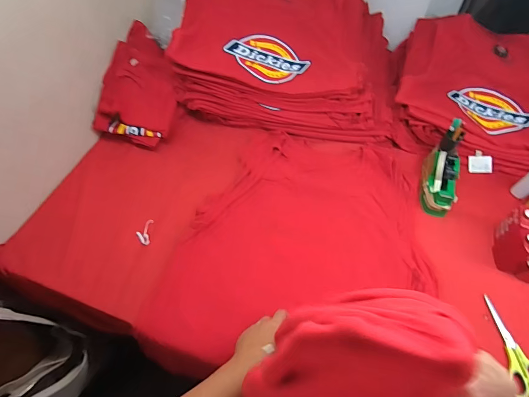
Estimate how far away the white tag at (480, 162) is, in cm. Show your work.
Edge pixels: (467, 162), (493, 162)
Physical span ≈ 6.7 cm
Span in pixels = 493 − 467 = 26 px
Focal length ≈ 310 px
Depth = focal length × physical span ÷ span in pixels = 310 × 6.7 ÷ 26 = 79.9 cm
